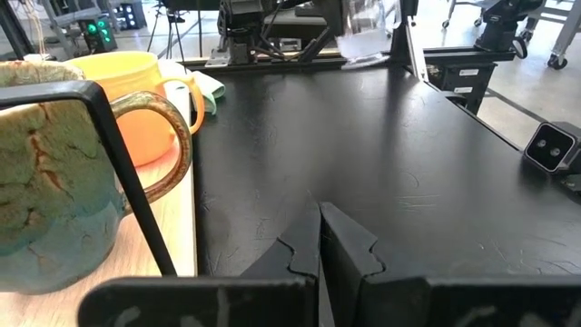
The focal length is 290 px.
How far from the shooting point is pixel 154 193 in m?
0.193

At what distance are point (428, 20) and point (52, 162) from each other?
4062mm

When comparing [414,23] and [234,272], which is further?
[414,23]

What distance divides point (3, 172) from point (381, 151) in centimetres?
35.1

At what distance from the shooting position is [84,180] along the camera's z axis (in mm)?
149

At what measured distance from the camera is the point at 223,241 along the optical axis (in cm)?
26.3

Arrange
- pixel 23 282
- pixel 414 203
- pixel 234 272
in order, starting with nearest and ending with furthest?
pixel 23 282 → pixel 234 272 → pixel 414 203

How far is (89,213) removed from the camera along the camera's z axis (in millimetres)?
159

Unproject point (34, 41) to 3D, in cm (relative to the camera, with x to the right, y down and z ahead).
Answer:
(-289.8, -140.3, 327.0)

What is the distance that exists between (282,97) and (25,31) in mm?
4151

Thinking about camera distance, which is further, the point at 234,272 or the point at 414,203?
the point at 414,203

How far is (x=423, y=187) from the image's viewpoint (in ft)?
1.049

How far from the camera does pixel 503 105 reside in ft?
7.213

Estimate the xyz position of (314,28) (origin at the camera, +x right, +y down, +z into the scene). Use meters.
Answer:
(0.064, -0.405, 0.863)

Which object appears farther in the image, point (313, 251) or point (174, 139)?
point (174, 139)

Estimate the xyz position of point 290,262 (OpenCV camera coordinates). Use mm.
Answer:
(0, 22, 66)

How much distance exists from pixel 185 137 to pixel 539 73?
365.7 centimetres

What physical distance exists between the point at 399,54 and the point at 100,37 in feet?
13.858

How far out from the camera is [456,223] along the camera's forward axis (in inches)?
10.87

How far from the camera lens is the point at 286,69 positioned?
0.652 metres

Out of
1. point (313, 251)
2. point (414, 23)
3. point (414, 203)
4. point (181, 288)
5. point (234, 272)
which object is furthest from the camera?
point (414, 23)

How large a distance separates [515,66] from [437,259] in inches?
141.77

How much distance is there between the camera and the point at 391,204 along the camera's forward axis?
0.299 meters
